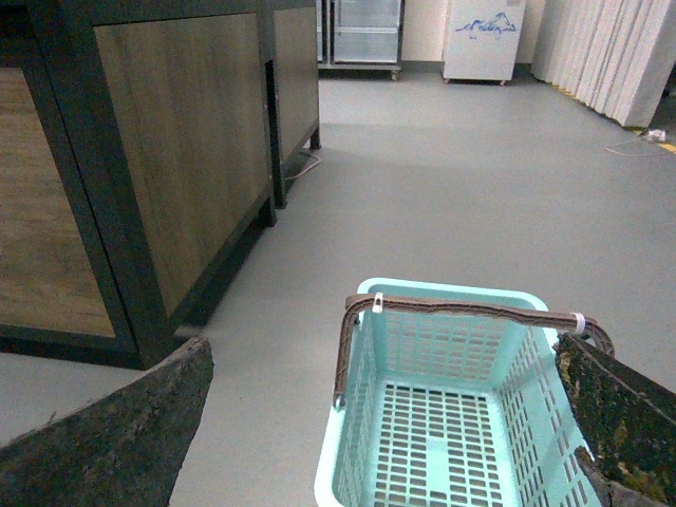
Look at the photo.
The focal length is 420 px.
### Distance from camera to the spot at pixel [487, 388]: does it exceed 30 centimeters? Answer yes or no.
Yes

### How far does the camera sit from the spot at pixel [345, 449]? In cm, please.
Somewhere near 45.9 centimeters.

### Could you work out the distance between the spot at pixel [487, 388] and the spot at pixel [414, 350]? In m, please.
Roughly 0.139 meters in a straight line.

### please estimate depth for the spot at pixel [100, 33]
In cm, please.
Depth: 52.0 centimeters.

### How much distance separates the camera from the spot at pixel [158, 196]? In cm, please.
67.3 centimeters.

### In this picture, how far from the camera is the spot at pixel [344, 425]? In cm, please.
45.5 centimeters.

